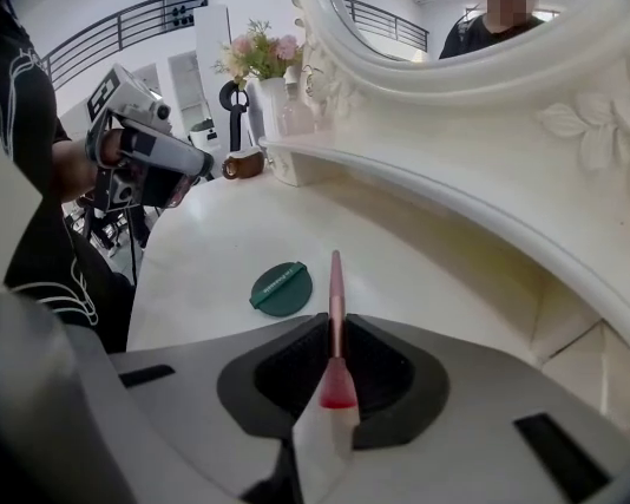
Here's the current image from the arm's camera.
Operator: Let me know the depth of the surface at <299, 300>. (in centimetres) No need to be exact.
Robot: 15 centimetres
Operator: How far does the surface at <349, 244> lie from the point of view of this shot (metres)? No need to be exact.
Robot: 0.19 metres
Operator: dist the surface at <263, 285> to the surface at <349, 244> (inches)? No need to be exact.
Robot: 4 inches
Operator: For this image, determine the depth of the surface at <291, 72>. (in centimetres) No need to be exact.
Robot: 33 centimetres
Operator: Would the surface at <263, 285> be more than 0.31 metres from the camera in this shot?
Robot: no
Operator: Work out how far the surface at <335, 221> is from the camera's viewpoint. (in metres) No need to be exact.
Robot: 0.23 metres
